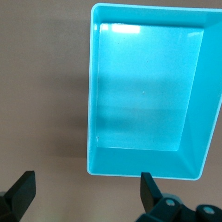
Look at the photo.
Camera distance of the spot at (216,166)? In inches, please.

19.6 in

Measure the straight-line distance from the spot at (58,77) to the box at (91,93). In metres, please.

0.131 m

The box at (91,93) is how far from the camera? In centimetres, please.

32.3 cm

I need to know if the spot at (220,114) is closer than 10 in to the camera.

no

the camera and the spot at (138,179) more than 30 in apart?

no

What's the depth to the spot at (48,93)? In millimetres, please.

421 mm

